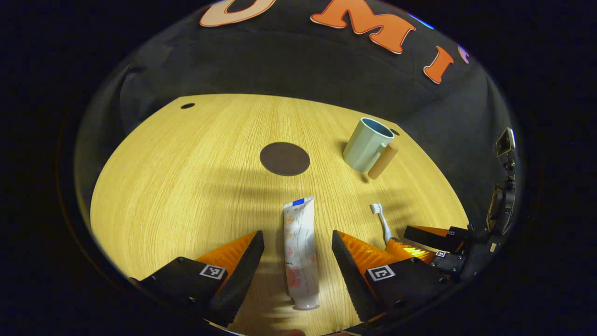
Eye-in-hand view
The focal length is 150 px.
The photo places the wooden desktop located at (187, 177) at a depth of 7.8 inches.
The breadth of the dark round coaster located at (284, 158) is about 3.7 inches.
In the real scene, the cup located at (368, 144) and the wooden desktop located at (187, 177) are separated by 12.7 inches, point to point.
